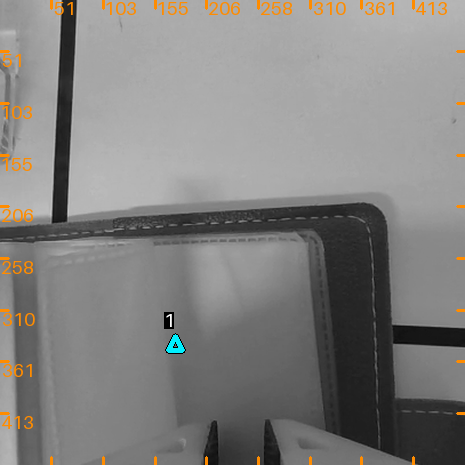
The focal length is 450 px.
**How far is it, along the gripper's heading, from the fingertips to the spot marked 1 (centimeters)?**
The approach depth from the fingertips to the spot marked 1 is about 1.0 cm.

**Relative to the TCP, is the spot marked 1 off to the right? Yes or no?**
No.

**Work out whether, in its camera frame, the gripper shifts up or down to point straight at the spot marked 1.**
In this camera frame, the fingers aim at the spot marked 1 once they move up.

